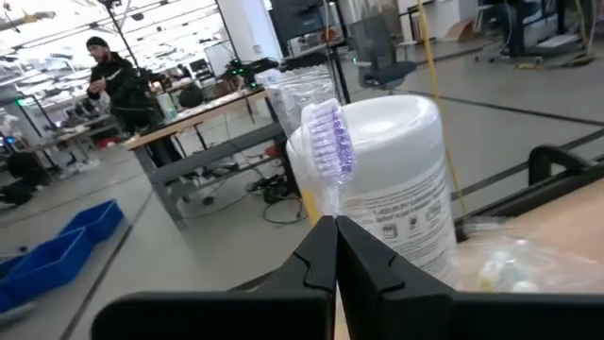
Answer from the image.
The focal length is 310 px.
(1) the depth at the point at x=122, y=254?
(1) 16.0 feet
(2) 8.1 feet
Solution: (2) 8.1 feet
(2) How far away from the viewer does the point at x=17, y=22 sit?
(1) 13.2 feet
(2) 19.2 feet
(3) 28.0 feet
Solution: (1) 13.2 feet
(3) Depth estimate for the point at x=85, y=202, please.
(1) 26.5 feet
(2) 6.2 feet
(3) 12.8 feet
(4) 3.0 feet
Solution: (3) 12.8 feet
